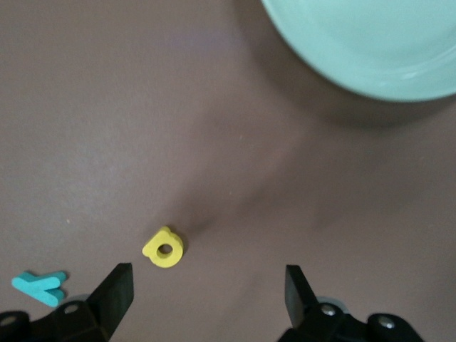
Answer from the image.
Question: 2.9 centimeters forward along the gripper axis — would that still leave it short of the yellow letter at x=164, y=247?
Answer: yes

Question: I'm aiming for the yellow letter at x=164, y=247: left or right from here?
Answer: left

